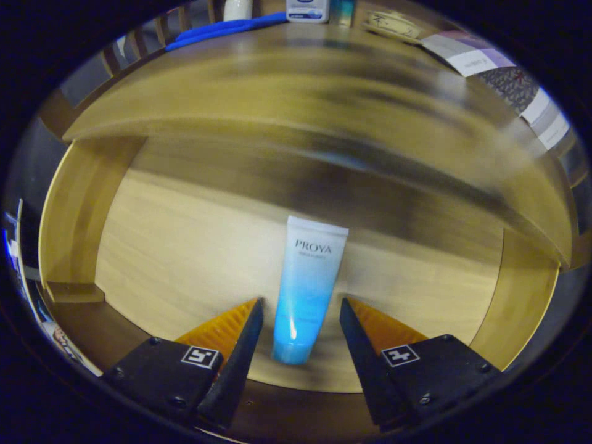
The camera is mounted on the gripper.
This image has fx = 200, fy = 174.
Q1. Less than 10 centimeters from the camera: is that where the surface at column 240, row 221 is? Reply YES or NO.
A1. NO

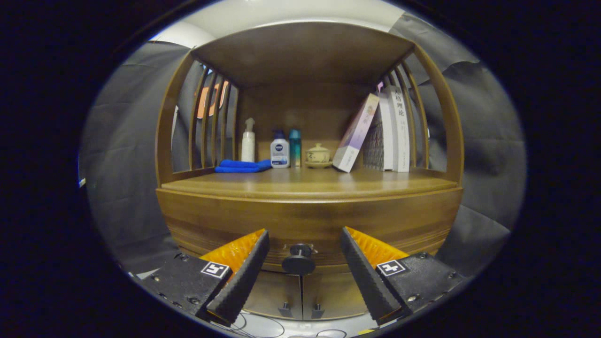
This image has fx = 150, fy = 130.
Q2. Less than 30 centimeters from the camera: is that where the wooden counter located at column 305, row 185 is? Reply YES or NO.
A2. YES

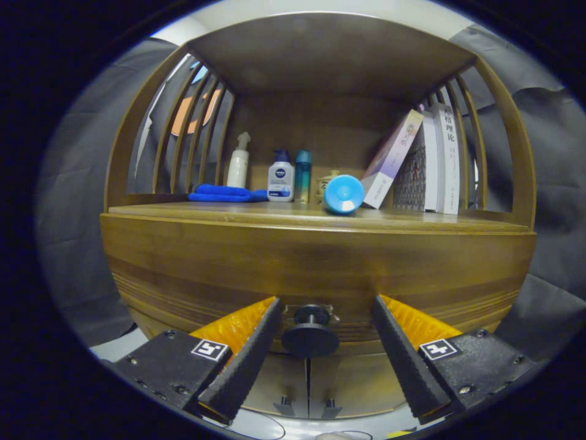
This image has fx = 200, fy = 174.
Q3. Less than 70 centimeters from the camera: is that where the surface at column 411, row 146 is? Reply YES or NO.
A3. YES

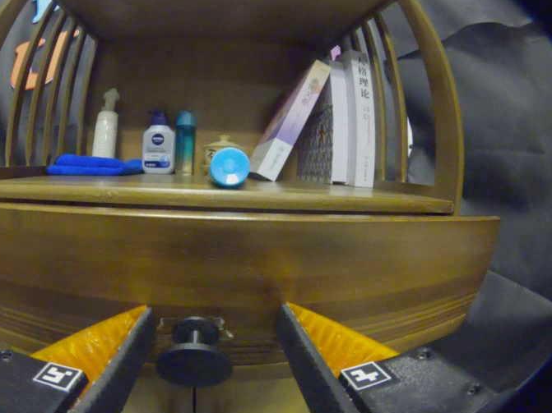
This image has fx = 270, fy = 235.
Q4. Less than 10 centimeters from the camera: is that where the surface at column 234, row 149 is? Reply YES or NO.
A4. NO

